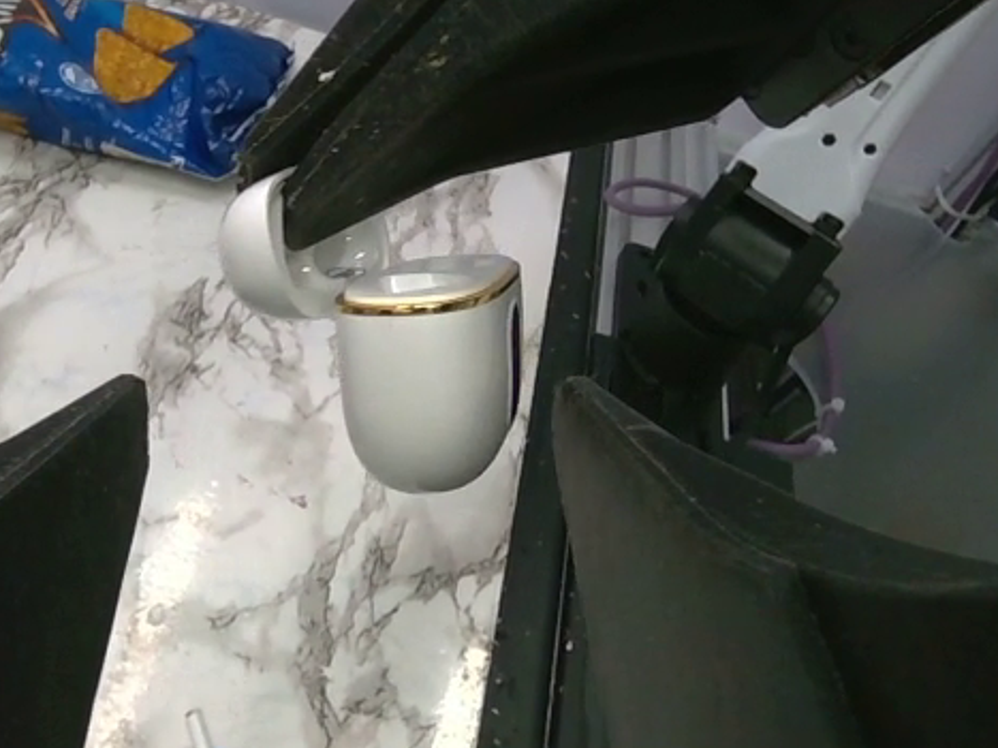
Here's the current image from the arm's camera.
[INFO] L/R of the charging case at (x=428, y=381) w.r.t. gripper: right
